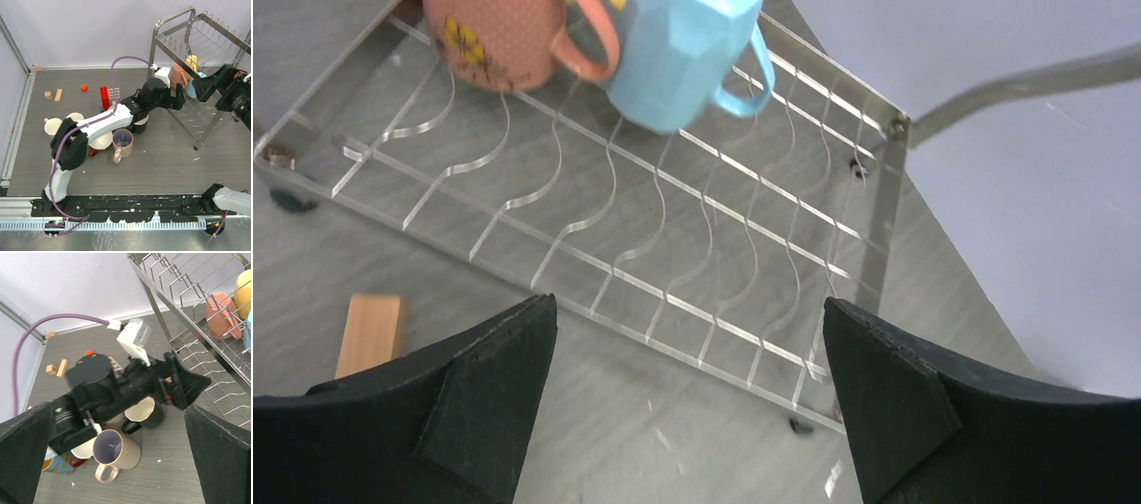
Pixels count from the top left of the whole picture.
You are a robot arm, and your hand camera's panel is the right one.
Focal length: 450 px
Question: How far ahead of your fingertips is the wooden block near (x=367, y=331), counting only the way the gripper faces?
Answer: About 46 mm.

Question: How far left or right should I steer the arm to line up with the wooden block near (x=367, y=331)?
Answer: 181 mm to the left.

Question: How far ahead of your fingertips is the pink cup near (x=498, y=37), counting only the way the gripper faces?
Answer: About 181 mm.

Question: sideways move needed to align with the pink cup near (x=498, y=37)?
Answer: 112 mm to the left.

